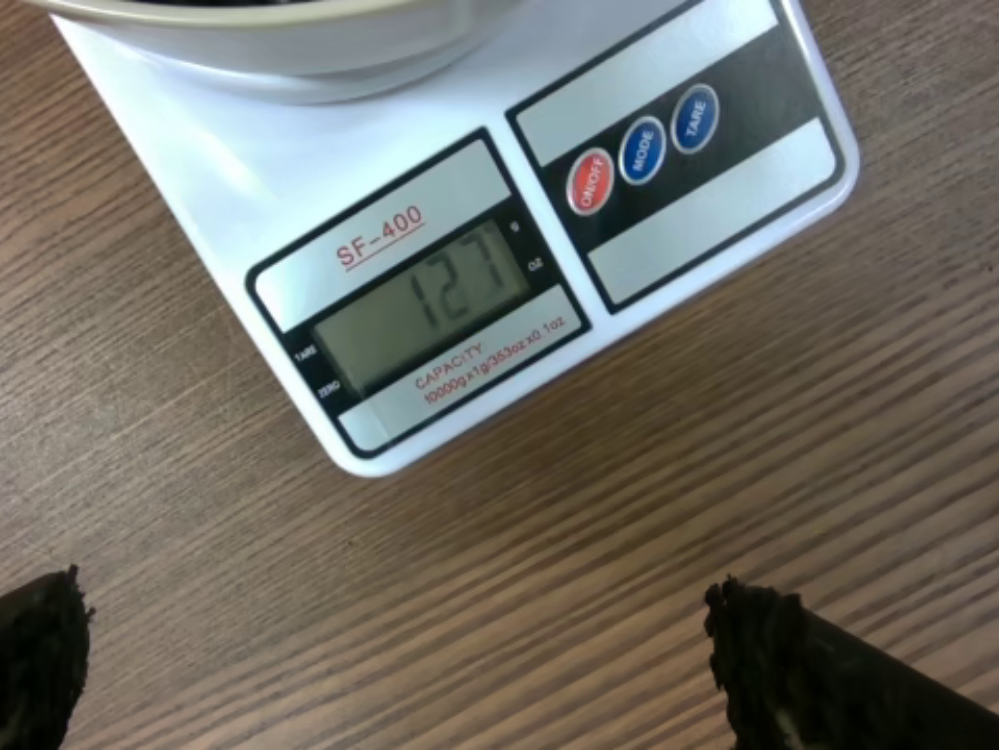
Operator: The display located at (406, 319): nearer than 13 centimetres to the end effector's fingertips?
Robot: Yes.
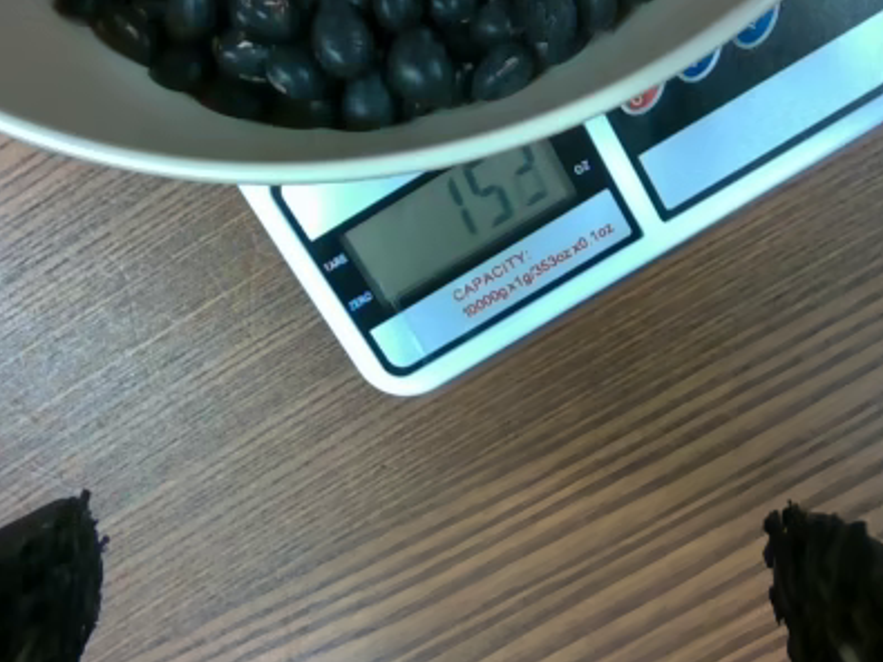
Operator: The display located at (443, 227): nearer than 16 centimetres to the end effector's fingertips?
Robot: Yes.
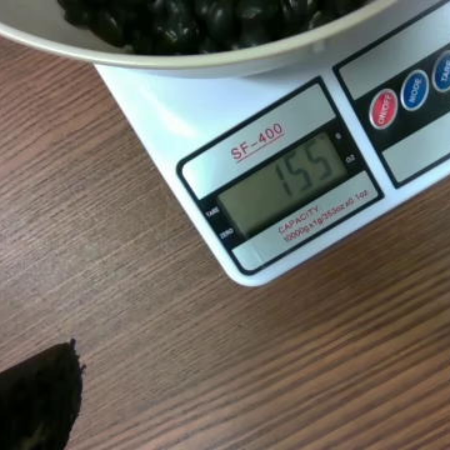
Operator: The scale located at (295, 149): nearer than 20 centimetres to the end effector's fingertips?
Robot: Yes.
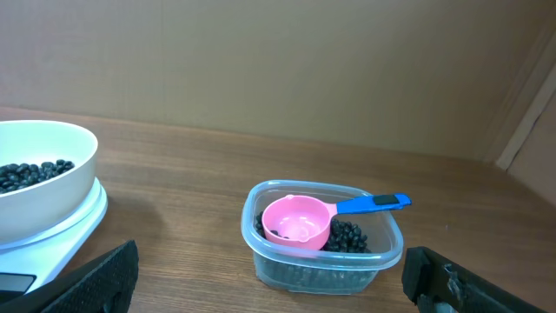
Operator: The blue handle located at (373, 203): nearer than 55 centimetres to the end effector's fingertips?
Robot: Yes.
